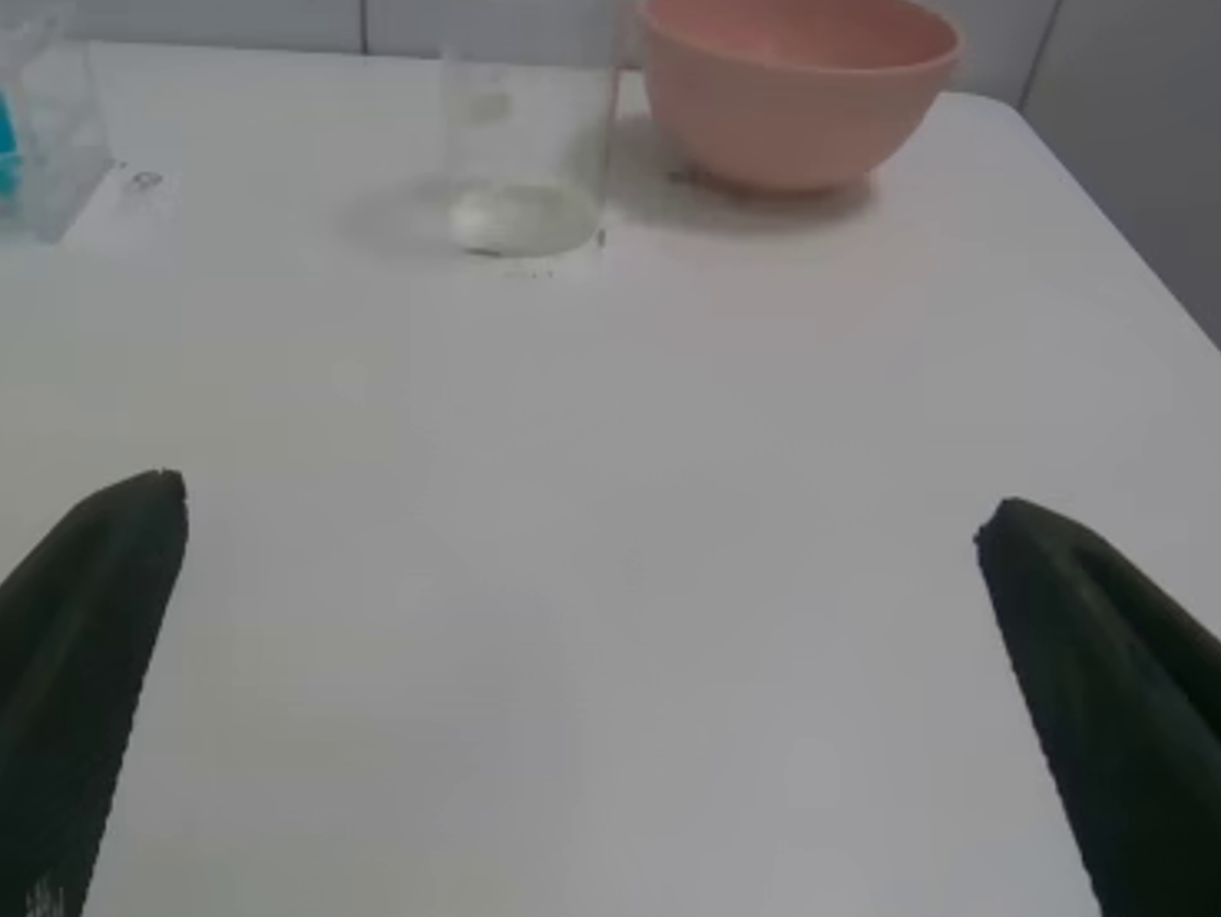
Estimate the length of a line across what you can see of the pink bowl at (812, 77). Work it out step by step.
Physical span ~ 12.9 cm
Opposite edges: (646, 82), (944, 82)
Apparent span = 944 - 646 = 298 px
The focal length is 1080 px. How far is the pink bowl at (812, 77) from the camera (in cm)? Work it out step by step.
Distance = focal length * physical span / apparent span = 1080 * 12.9 / 298 = 46.8 cm
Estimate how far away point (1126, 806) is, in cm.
9.3
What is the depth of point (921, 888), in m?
0.249
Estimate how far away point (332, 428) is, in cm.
37.1
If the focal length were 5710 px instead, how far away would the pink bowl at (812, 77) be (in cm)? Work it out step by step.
Distance = focal length * physical span / apparent span = 5710 * 12.9 / 298 = 247.2 cm
